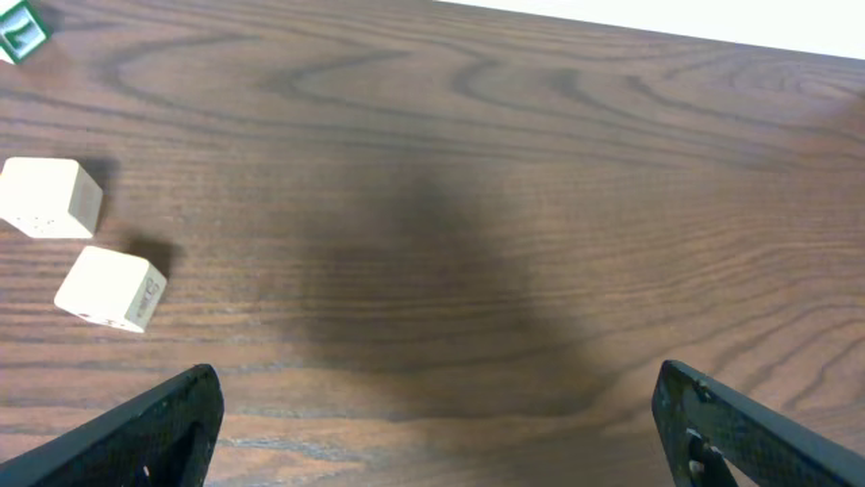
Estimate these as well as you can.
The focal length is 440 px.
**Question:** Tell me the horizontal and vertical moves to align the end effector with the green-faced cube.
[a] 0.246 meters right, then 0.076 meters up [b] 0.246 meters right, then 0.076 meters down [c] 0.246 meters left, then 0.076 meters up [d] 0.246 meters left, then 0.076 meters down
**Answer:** [c] 0.246 meters left, then 0.076 meters up

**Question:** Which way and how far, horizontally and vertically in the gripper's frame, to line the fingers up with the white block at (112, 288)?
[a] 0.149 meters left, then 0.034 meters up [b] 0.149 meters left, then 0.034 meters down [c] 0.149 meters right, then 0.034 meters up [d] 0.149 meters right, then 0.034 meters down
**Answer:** [b] 0.149 meters left, then 0.034 meters down

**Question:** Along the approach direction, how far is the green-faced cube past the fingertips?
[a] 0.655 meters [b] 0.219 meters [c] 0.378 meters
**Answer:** [b] 0.219 meters

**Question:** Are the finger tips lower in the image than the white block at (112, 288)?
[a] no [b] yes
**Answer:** [b] yes

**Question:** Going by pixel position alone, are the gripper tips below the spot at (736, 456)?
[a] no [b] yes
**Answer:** [a] no

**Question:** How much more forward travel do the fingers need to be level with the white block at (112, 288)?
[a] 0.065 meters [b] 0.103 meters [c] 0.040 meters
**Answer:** [b] 0.103 meters

